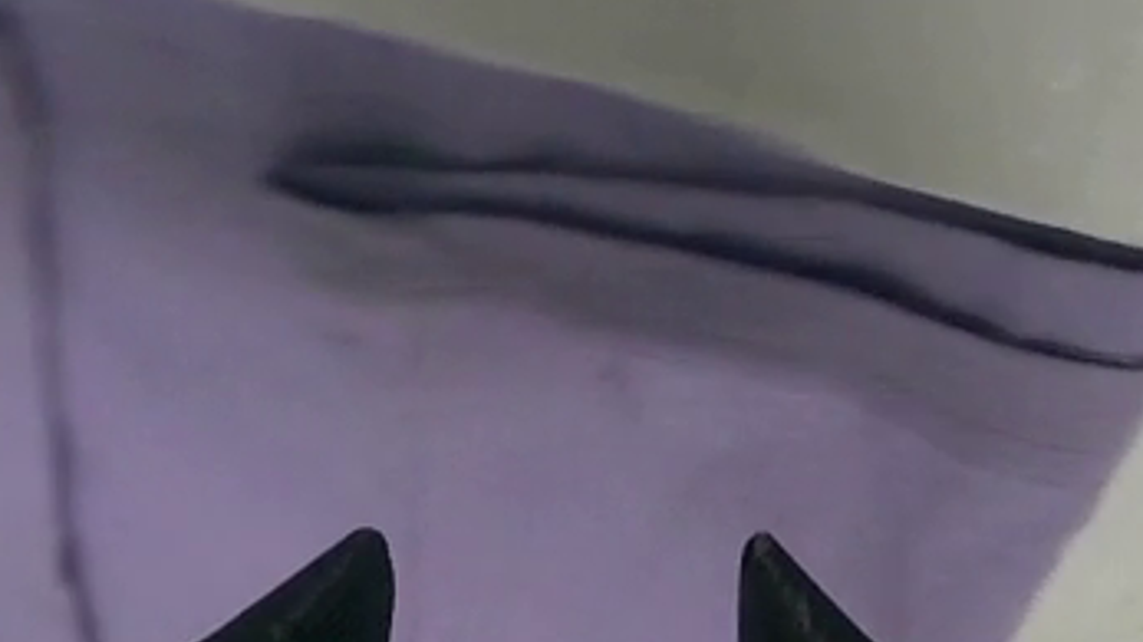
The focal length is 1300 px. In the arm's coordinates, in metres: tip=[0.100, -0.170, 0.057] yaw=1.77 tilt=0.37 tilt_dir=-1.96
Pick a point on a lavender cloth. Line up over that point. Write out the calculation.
Lavender cloth: pixel (41, 307)
Where the gripper would land: (668, 333)
Gap right in the image ≈ -0.106 m
Gap up in the image ≈ -0.015 m (measured parallel to the ground, though from here the point appears above the landing spot)
Image right, in the arm's axes = (cos(yaw), sin(yaw)) = (cos(1.77), sin(1.77)) = (-0.198, 0.980)
Image up, in the arm's axes = (-sin(yaw), cos(yaw)) = (-0.980, -0.198)
Move = gap right × image right + gap up × image up = -0.106 × (-0.198, 0.980) + (-0.015) × (-0.980, -0.198) = (0.036, -0.101) m
Target = tip + move = (0.100, -0.170) + (0.036, -0.101) = (0.136, -0.271) m
Length of the move = √(0.036² + (-0.101)²) = 0.107 m
Lined up already (within 0.02 m)? 0.107 ≥ 0.02, so no
